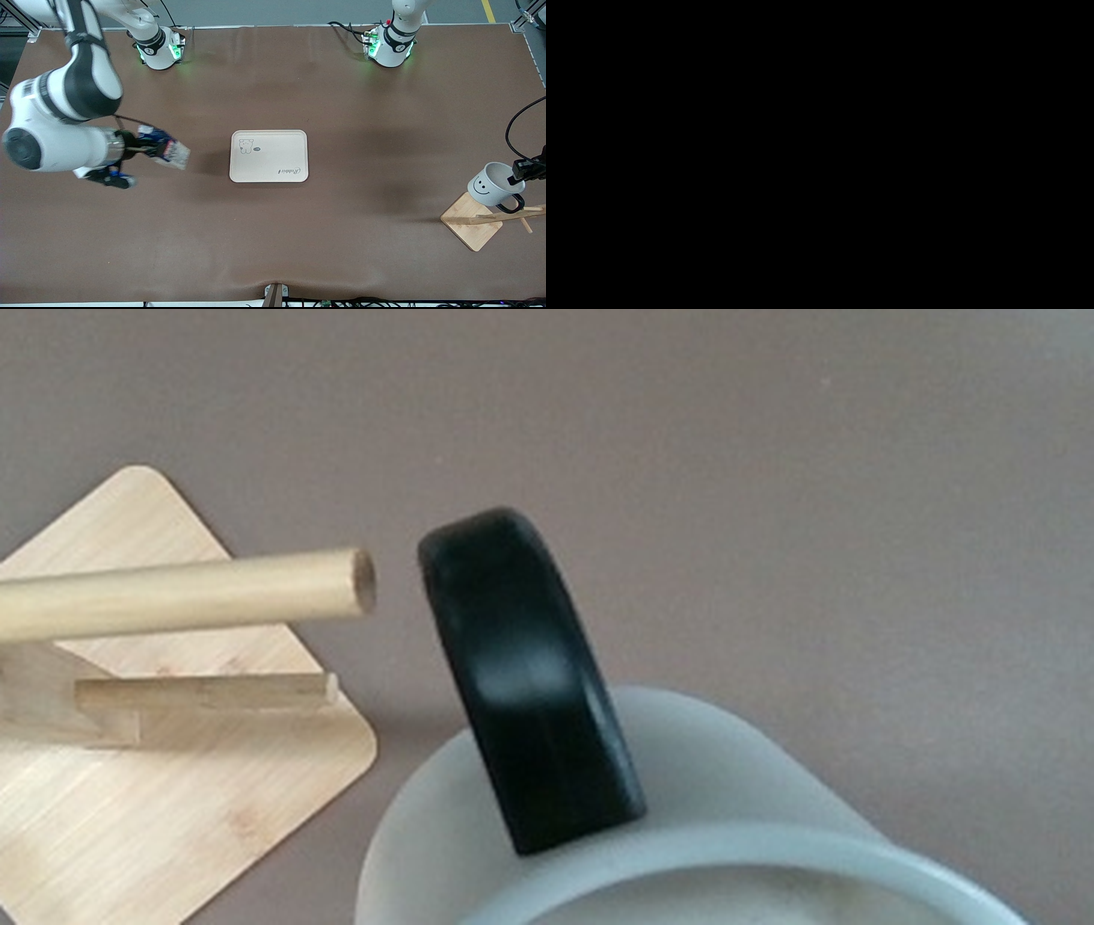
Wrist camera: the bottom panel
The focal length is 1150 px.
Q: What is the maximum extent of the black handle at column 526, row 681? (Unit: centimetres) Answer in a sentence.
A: That's around 4.0 centimeters.
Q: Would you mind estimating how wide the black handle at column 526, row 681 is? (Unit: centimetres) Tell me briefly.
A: 1.6 centimeters
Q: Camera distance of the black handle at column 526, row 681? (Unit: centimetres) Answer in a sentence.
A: It's 13.1 centimeters away.
